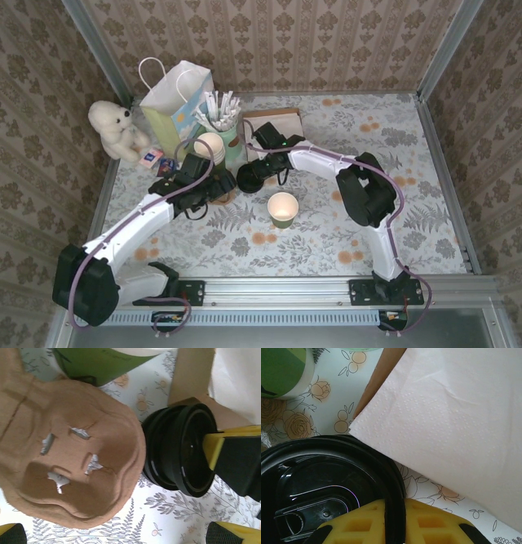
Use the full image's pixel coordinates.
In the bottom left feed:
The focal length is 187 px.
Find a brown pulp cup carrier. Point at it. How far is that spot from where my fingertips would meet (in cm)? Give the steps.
Where the fingertips would meet: pixel (115, 531), depth ≈ 9.4 cm
Brown pulp cup carrier: pixel (58, 443), depth ≈ 17.6 cm
Forward = object depth − fingertip depth = 17.6 − 9.4 = 8.2 cm
Right of the fingertips ≈ -5.3 cm
Down from the fingertips ≈ -5.2 cm
Total distance = √(forward² + right² + down²) = √(8.2² + (-5.3)² + (-5.2)²) = 11.1 cm
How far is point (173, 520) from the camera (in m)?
0.247
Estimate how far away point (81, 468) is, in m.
0.187
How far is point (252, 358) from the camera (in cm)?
23.0
